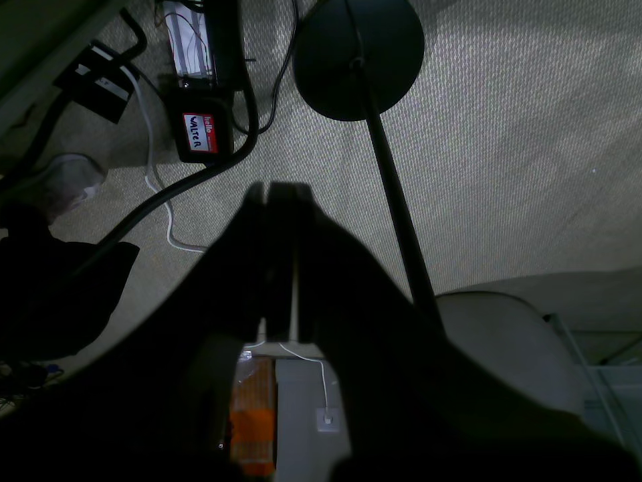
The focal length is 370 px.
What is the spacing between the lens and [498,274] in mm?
1150

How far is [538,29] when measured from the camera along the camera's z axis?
0.627 metres

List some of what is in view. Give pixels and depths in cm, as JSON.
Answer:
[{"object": "labelled box", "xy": [200, 129], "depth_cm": 60.6}, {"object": "lamp stand", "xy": [358, 60], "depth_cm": 59.4}]

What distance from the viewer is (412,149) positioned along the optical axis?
2.579 ft

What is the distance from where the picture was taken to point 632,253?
44.07 inches

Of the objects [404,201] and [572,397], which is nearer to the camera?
[404,201]

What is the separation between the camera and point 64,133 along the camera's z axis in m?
0.681

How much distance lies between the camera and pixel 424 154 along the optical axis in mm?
798

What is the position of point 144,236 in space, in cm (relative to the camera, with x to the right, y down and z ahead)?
(-46.6, -1.1, 92.5)

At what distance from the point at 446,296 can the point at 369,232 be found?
422 millimetres

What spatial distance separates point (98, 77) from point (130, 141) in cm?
14.7

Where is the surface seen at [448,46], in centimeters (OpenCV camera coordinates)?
(20.9, -32.3, 63.2)

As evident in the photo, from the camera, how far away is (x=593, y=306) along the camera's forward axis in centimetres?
133.7

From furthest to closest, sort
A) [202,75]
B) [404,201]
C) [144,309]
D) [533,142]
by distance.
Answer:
[144,309], [533,142], [202,75], [404,201]

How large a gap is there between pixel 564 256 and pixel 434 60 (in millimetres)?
761

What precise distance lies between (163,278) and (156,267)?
5.4 cm

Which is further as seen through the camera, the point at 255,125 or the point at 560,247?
the point at 560,247

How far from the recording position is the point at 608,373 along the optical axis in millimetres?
1599
